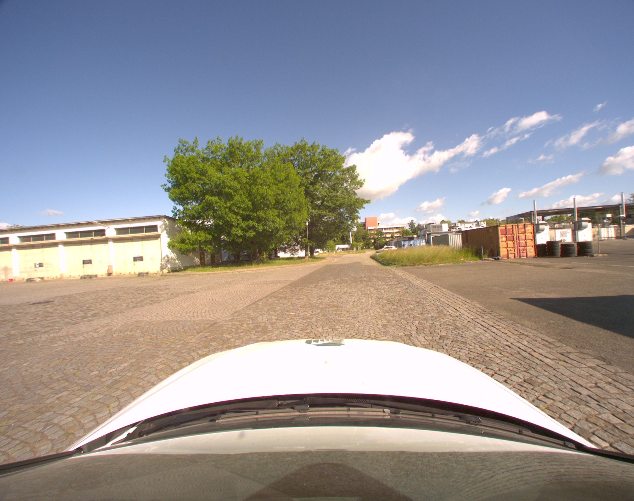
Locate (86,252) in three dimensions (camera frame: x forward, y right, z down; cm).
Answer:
(2469, -2446, 38)

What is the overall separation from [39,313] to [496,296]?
553 inches

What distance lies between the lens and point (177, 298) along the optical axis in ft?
29.3

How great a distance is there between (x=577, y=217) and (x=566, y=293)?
61857 millimetres

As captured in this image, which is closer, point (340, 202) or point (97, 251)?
point (97, 251)

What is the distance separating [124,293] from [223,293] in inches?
238

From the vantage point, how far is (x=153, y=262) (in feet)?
77.2

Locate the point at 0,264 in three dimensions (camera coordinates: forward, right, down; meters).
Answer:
(26.39, -35.74, 1.69)

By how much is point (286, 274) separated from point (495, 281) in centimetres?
1191

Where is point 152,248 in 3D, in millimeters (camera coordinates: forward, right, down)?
(23536, -16725, -52)

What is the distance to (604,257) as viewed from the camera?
13593 millimetres

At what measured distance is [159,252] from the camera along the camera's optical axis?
23454mm

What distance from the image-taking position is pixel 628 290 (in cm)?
605

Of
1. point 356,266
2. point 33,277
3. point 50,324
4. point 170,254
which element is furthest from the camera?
point 33,277

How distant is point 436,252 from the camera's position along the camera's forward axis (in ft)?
59.5

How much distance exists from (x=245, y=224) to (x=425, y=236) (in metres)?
42.5

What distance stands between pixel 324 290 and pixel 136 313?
5.78m

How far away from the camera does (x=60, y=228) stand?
24950 mm

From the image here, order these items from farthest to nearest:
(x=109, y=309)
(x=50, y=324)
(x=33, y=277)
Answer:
(x=33, y=277) > (x=109, y=309) > (x=50, y=324)

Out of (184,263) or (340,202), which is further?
(340,202)

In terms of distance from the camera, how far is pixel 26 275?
25.9 m

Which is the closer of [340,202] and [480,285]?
[480,285]

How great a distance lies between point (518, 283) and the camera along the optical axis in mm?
8043
